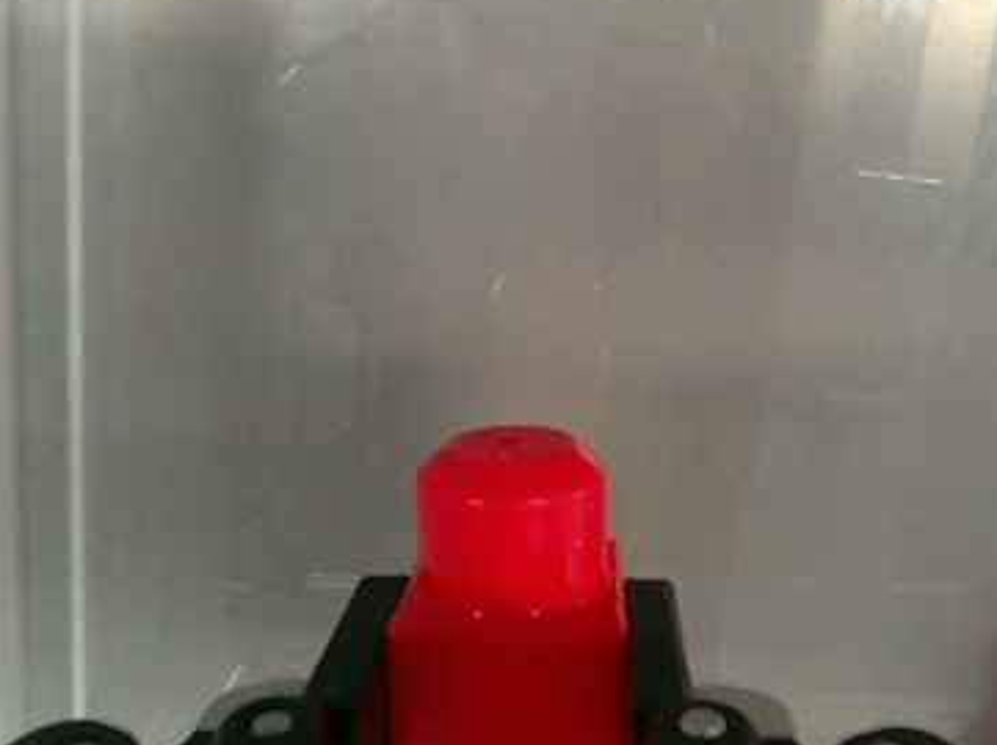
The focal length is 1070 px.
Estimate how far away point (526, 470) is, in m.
0.142
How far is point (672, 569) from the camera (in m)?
0.212
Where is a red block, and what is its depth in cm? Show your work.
Position in the image: (506, 671)
Endpoints: (387, 660), (628, 654)
Apparent size = sqrt((628 - 387)**2 + (660 - 654)**2) = 241 px
Physical size ~ 3.1 cm
Distance = focal length * physical size / apparent size = 1070 * 3.1 / 241 = 13.8 cm
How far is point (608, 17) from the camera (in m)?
0.188
